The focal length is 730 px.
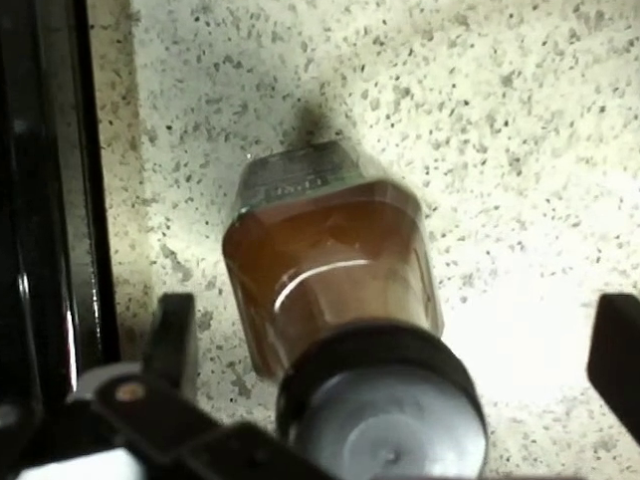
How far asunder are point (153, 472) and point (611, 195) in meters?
0.309

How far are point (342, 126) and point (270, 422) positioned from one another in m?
0.152

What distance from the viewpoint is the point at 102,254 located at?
0.340m

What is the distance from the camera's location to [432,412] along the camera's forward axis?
151 mm

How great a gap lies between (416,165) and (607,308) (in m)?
0.192

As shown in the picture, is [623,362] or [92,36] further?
[92,36]

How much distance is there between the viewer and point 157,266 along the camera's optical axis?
345 mm

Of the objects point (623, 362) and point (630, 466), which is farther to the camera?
point (630, 466)

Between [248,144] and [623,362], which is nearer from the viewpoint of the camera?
[623,362]

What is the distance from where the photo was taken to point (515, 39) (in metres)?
0.335

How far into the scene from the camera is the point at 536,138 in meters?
0.347

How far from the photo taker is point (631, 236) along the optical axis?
1.191 ft

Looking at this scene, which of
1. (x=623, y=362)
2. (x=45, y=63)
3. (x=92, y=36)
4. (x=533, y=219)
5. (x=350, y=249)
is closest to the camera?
(x=623, y=362)

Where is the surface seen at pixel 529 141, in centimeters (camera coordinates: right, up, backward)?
(9.6, 4.5, -34.7)

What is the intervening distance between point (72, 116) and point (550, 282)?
0.236 meters

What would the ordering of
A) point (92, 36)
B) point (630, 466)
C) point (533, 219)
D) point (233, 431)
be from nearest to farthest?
1. point (233, 431)
2. point (92, 36)
3. point (533, 219)
4. point (630, 466)

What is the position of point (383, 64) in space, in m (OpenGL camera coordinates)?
(0.028, 0.079, -0.332)

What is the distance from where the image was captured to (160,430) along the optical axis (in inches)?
4.08

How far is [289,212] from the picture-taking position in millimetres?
216

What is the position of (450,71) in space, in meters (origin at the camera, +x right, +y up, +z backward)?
(0.058, 0.076, -0.336)

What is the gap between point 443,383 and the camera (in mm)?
152

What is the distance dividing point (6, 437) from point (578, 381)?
33.3 cm
